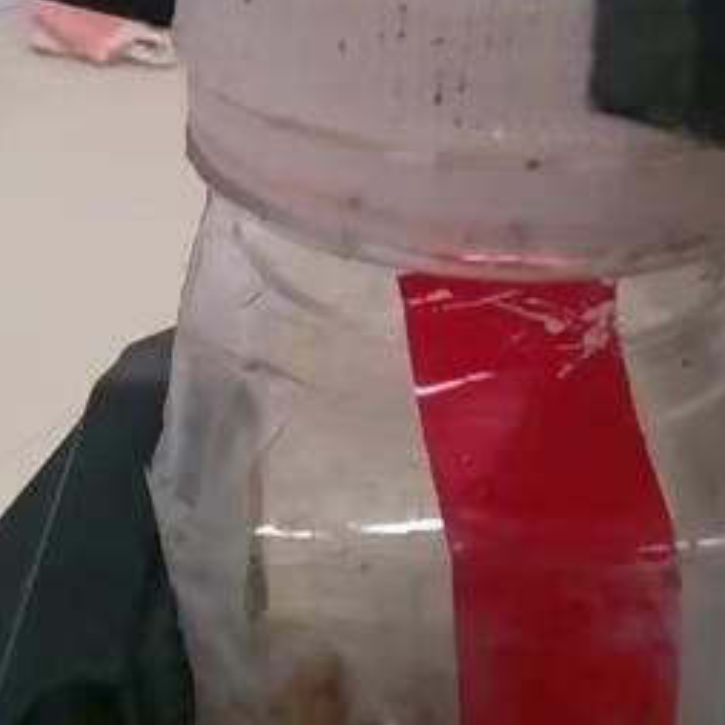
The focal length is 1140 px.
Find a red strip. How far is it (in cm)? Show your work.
Location: (548, 488)
Edges: (458, 611), (677, 587)
Size in the image = √((677 - 458)² + (611 - 587)²) = 220 px
Actual size ≈ 1.1 cm
Distance from the camera = focal length × actual size / size in the image = 1140 × 1.1 / 220 = 5.7 cm
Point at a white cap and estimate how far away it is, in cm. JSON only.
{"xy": [382, 1], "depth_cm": 5.6}
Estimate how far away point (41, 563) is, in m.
0.064
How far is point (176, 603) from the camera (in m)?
0.062
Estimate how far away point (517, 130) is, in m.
0.057
